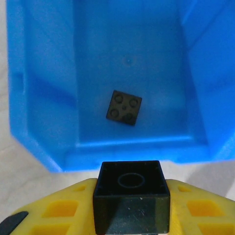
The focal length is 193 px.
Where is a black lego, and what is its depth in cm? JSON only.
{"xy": [130, 208], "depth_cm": 7.4}
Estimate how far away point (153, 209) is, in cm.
7.3
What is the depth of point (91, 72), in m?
0.223
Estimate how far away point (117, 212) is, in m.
0.074
